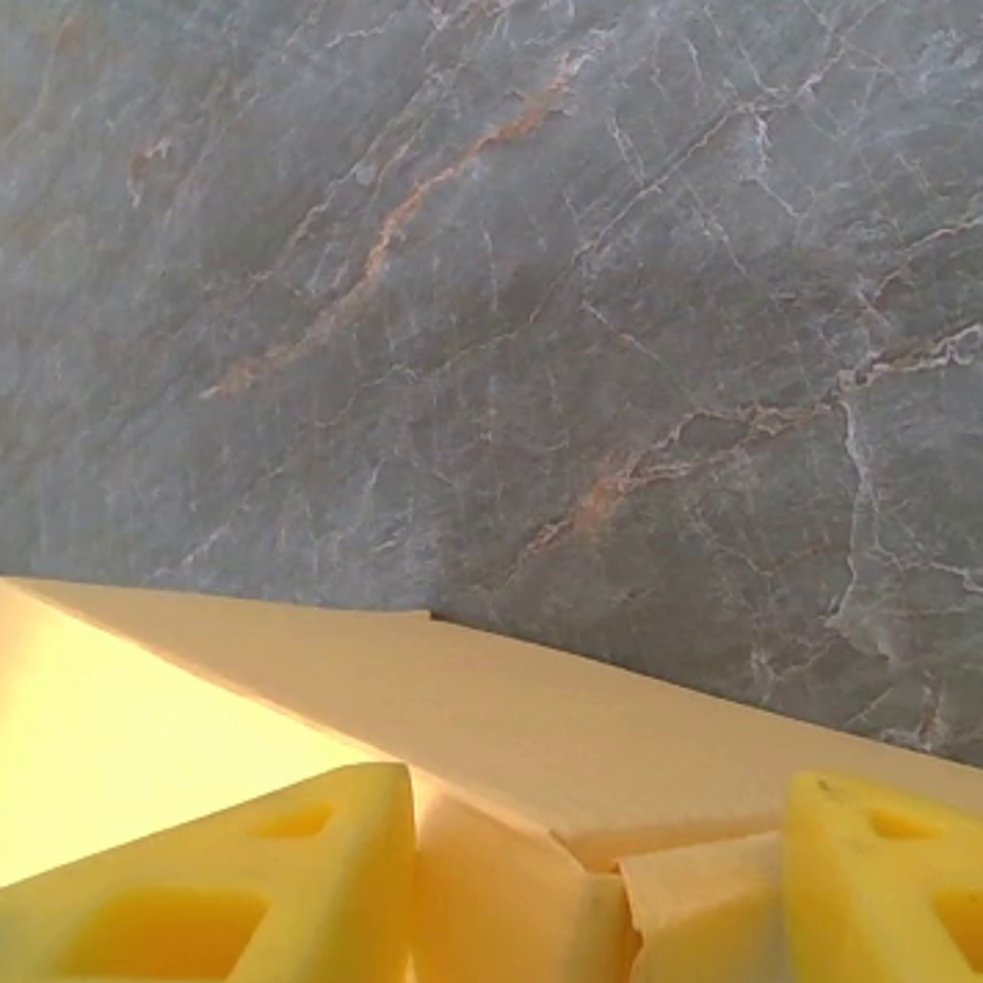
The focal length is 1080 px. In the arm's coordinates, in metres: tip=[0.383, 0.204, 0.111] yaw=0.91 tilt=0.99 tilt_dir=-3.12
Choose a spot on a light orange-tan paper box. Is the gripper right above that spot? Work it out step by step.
Light orange-tan paper box: at (600, 945)
Going straight down, the gripper lands at: (606, 819)
Offset right in the image ≈ 0.006 m
Offset up in the image ≈ -0.008 m
Image right, in the arm's axes = (cos(yaw), sin(yaw)) = (cos(0.91), sin(0.91)) = (0.614, 0.790)
Image up, in the arm's axes = (-sin(yaw), cos(yaw)) = (-0.790, 0.614)
Move = offset right × image right + offset up × image up = 0.006 × (0.614, 0.790) + (-0.008) × (-0.790, 0.614) = (0.010, 0.000) m
New position = tip + move = (0.383, 0.204) + (0.010, 0.000) = (0.393, 0.204) m
Distance to move = √(0.010² + 0.000²) = 0.010 m
Lined up (within 0.02 m)? 0.010 < 0.02, so yes
